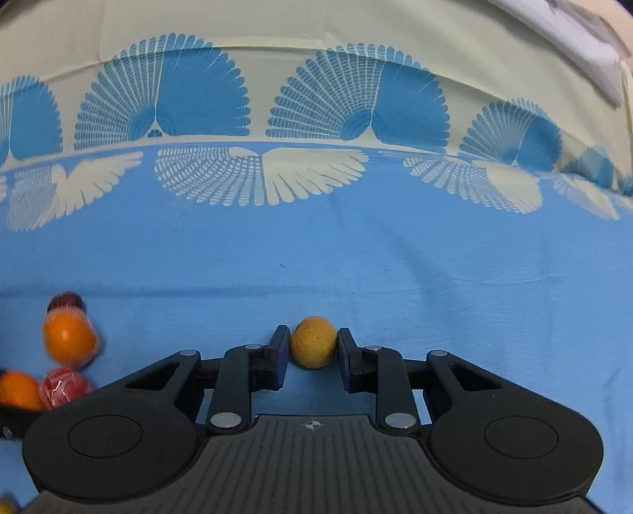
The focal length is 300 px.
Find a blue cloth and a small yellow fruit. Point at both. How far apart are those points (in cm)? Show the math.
Blue cloth: pixel (435, 285), depth: about 19.7 cm
Small yellow fruit: pixel (313, 341), depth: about 12.9 cm
Offset across the image: about 8.8 cm
Depth offset = 19.7 - 12.9 = 6.8 cm
Distance = sqrt(offset across the image^2 + depth offset^2) = sqrt(8.8^2 + 6.8^2) = 11.1 cm
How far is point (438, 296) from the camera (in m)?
0.19
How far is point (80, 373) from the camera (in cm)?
12.7
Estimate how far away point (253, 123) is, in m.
0.36
